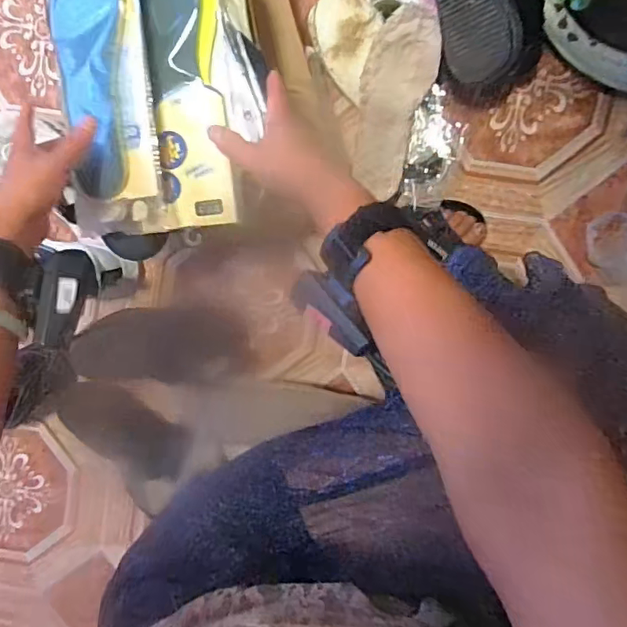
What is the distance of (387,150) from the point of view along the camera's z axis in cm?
66.7

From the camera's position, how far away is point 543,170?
74.2 cm

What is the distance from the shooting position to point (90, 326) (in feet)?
2.476

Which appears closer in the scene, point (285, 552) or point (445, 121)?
point (285, 552)

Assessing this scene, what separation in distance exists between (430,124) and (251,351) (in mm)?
405

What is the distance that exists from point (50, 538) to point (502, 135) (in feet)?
3.025

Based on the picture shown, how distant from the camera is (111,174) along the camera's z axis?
445 millimetres

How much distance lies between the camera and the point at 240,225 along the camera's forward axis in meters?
0.734

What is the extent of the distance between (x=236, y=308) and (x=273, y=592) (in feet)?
1.521

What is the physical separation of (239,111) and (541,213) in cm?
48.5

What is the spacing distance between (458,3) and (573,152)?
10.58 inches

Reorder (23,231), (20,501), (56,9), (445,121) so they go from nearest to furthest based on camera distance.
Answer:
(23,231), (56,9), (445,121), (20,501)

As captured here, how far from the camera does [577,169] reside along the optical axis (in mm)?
747

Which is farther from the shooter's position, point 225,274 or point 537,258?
point 225,274

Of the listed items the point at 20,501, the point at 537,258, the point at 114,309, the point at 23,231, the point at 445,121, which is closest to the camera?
the point at 23,231

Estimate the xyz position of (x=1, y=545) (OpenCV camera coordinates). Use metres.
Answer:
(-0.506, 0.371, 0.848)

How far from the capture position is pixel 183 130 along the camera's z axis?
1.439 feet

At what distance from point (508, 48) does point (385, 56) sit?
0.461ft

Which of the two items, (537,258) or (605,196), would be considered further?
(605,196)

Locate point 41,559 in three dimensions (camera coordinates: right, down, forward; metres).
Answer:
(-0.447, 0.396, 0.867)

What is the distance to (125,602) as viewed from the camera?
0.417 meters

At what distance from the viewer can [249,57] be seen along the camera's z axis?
43.5cm

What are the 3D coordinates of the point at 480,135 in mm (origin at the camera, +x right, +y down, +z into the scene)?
(223, -245, 721)
